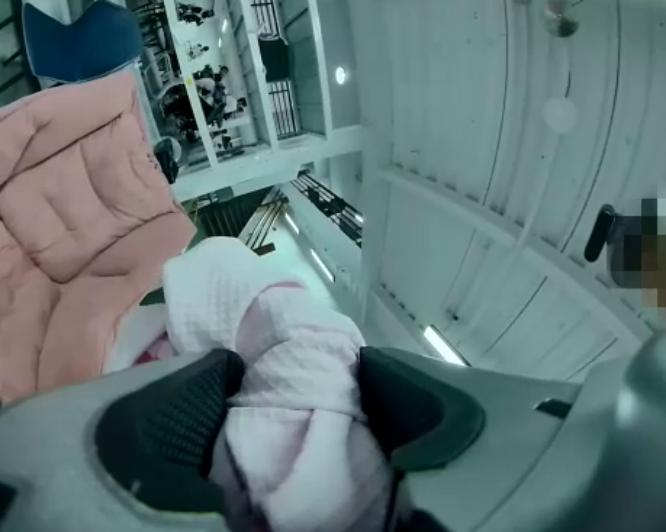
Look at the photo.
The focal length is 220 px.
If I'm looking through this camera, how far away is the point at <449, 348>? Report lengths in m. Answer: 2.06 m
Depth of the point at <472, 305> from the viewer? Report lengths in m. Answer: 2.07 m
What's the distance to the point at <386, 90> from the camera position? Report lengths in m. Answer: 1.78 m
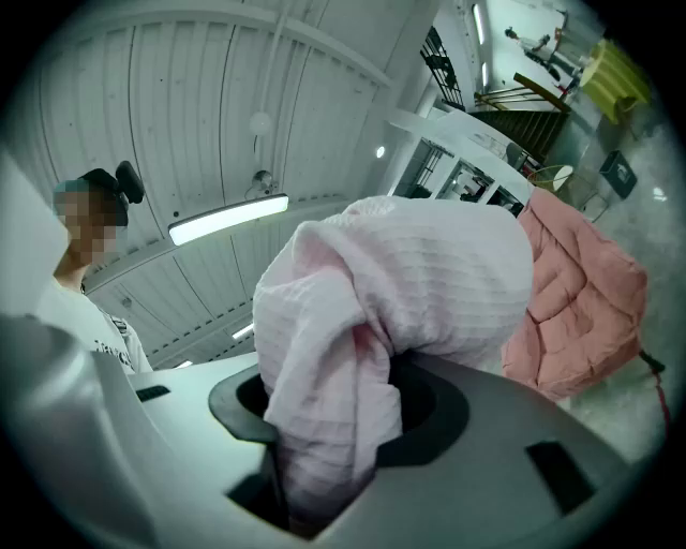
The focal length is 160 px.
If I'm looking through this camera, how far away is the point at <463, 143>? Report lengths in m. Answer: 1.11 m
Depth of the point at <207, 286> from the viewer? Report lengths in m. Answer: 1.85 m
What's the distance to the point at <331, 139> from the camera position? Report lengths in m. Answer: 1.72 m
